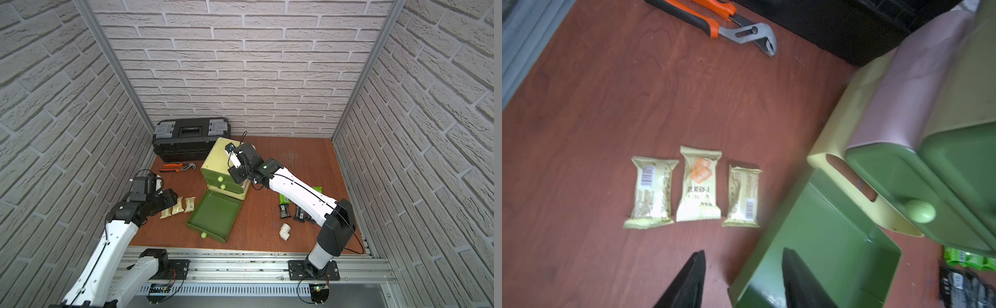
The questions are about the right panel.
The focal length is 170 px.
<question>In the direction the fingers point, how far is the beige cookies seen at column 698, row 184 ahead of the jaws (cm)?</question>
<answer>about 13 cm</answer>
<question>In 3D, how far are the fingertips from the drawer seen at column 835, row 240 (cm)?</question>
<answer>about 26 cm</answer>
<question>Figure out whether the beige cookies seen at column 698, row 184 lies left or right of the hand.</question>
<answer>left</answer>
